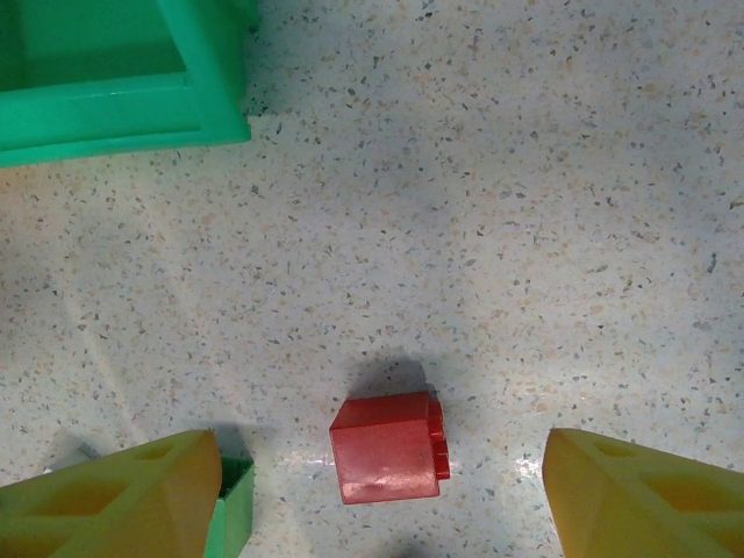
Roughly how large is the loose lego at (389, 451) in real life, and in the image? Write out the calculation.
Real size ≈ 4.2 cm
Endpoints: (383, 396), (395, 500)
Size in the image = √((395 − 383)² + (500 − 396)²) = 105 px
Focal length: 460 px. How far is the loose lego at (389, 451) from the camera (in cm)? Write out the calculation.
Depth = focal length × real size / size in the image = 460 × 4.2 / 105 = 18.4 cm
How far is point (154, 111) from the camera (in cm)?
16.2
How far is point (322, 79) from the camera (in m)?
0.192
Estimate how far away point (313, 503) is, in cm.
21.3
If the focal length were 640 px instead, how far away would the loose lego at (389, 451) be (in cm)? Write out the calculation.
Depth = focal length × real size / size in the image = 640 × 4.2 / 105 = 25.6 cm
